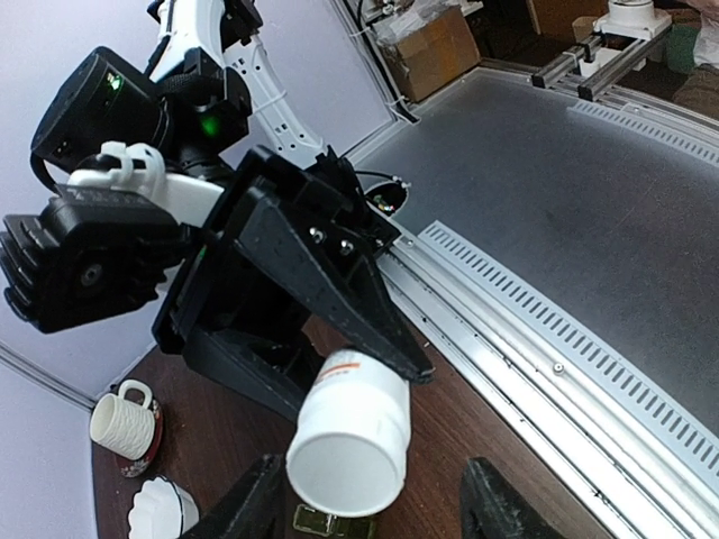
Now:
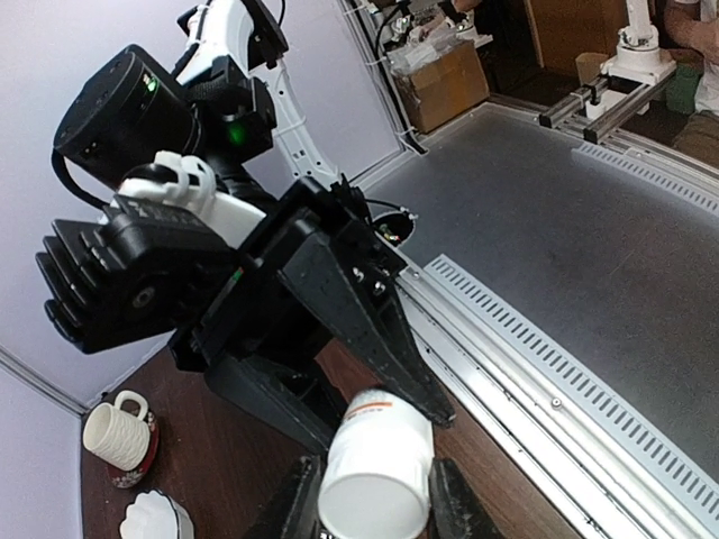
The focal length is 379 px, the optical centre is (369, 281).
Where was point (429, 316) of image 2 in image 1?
[425, 284]
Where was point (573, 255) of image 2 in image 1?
[571, 214]
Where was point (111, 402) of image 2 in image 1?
[115, 392]
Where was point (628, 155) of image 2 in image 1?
[625, 111]
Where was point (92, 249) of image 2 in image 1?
moved
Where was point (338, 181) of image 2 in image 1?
[323, 152]
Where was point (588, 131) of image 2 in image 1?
[582, 89]
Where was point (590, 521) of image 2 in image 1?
[597, 494]
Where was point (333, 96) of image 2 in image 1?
[318, 70]
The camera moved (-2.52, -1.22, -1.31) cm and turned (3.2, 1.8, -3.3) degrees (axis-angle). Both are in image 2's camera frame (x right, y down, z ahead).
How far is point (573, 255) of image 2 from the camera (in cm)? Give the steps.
Same point in image 1: (571, 214)
Lens distortion: too large to triangulate
Depth ≈ 46.2 cm
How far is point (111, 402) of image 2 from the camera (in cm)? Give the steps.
Same point in image 1: (115, 392)
Lens distortion: too large to triangulate
Depth ≈ 66.1 cm
